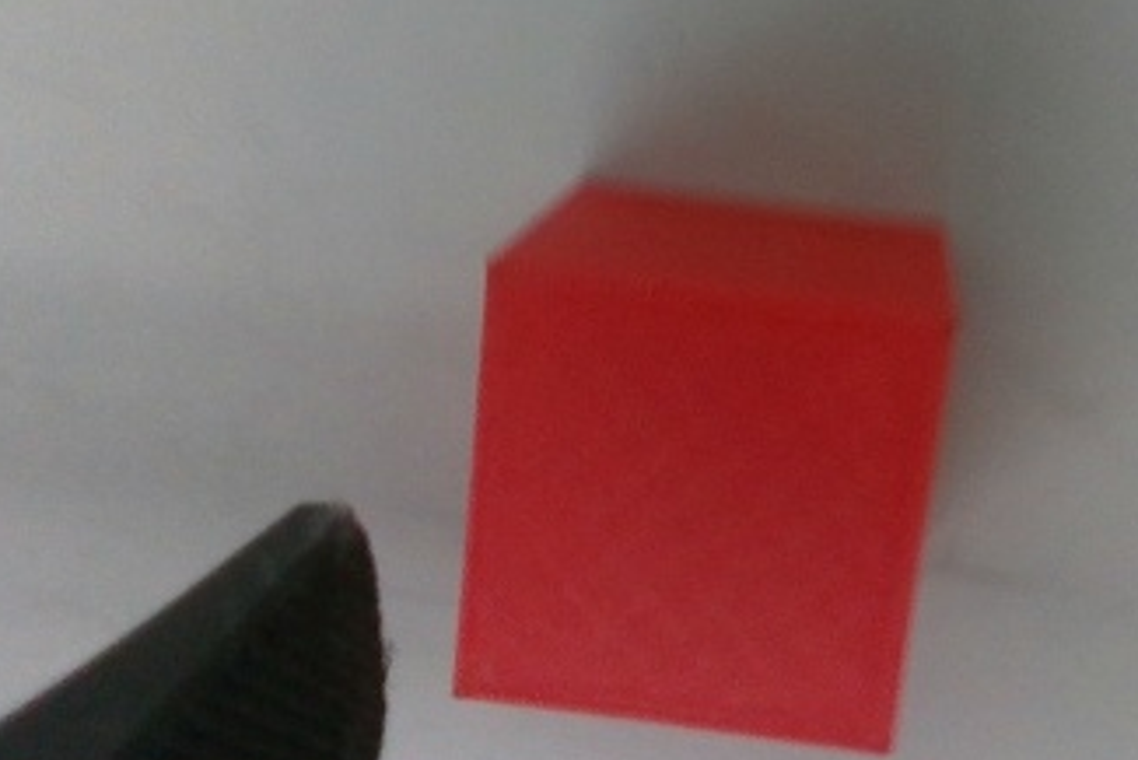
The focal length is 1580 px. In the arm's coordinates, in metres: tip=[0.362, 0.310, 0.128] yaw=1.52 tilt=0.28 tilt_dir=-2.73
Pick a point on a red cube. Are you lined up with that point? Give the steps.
Red cube: pixel (705, 450)
Spot straight below the gripper: (887, 466)
Gap right in the image ≈ -0.019 m
Gap up in the image ≈ 0.001 m
Image right, in the arm's axes = (cos(yaw), sin(yaw)) = (cos(1.52), sin(1.52)) = (0.051, 0.999)
Image up, in the arm's axes = (-sin(yaw), cos(yaw)) = (-0.999, 0.051)
Move = gap right × image right + gap up × image up = -0.019 × (0.051, 0.999) + 0.001 × (-0.999, 0.051) = (-0.002, -0.019) m
New position = tip + move = (0.362, 0.310) + (-0.002, -0.019) = (0.360, 0.291) m
Distance to move = √((-0.002)² + (-0.019)²) = 0.019 m
Lined up (within 0.02 m)? 0.019 < 0.02, so yes
